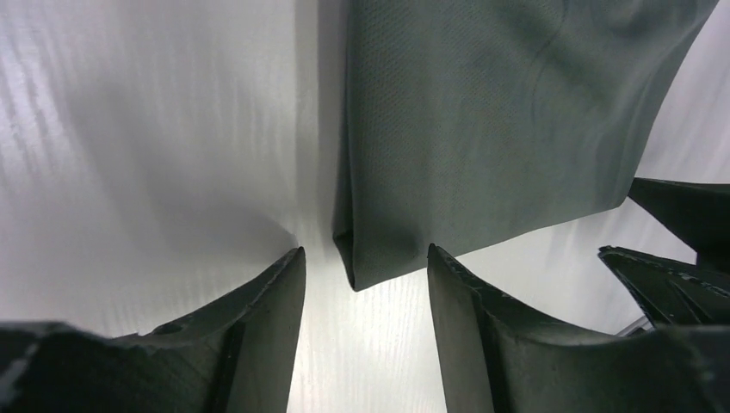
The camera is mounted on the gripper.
In camera coordinates, the spot at (340, 338) has a depth of one hundred eighty-six millimetres.
The range from the camera to the spot at (422, 353) is two hundred thirty-three millimetres.
The spot at (270, 286) and the spot at (422, 353) are one hundred sixty-two millimetres apart.
Between the spot at (337, 33) and the spot at (596, 256), the nearer to the camera turns out to be the spot at (337, 33).
